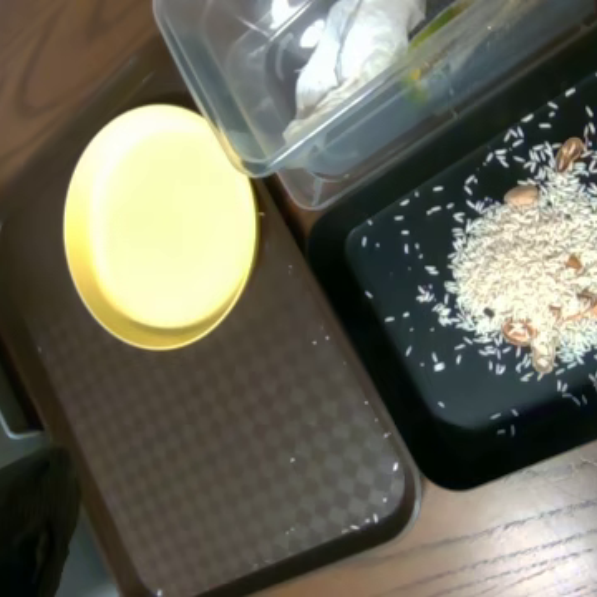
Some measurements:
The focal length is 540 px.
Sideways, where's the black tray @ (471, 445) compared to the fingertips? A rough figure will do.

9 cm right.

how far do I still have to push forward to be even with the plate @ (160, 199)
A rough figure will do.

35 cm.

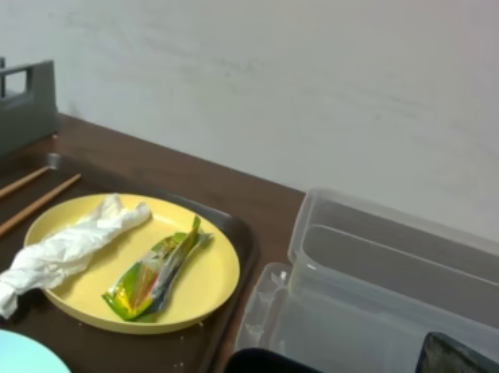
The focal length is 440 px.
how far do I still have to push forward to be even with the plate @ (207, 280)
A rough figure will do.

25 cm.

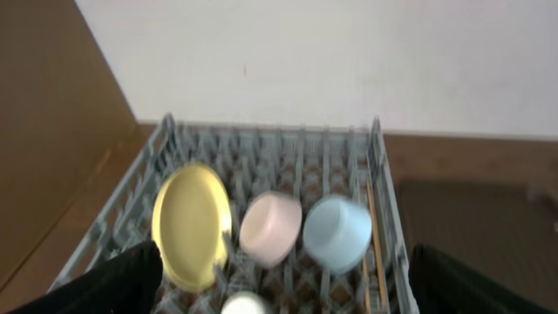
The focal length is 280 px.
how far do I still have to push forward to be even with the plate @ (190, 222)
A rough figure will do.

28 cm.

